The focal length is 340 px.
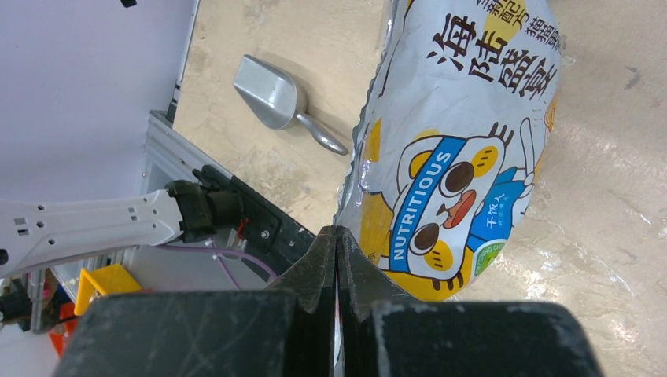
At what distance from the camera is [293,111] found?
1.546ft

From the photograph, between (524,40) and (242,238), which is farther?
(242,238)

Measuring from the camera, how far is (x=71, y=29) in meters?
0.525

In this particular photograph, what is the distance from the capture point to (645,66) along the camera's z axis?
30.7 cm

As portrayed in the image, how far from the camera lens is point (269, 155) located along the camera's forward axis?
21.77 inches

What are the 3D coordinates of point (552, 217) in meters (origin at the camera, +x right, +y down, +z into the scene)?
(0.225, 0.025, 0.359)

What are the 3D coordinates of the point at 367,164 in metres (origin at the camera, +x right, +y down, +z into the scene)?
(0.013, -0.014, 0.164)

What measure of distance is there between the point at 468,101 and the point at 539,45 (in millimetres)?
54

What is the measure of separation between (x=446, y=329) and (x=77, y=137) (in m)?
0.765

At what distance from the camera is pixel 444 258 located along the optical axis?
0.811 feet

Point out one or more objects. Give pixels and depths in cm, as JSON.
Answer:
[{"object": "bag", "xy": [464, 157], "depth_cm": 20.7}]

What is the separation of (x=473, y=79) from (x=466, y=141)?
1.43 inches

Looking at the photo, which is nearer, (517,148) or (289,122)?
(517,148)

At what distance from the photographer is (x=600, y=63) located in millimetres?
323

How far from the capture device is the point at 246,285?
611 mm

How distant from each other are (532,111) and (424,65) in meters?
0.109

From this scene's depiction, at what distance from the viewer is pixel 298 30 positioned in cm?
49.5

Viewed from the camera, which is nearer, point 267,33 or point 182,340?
point 182,340
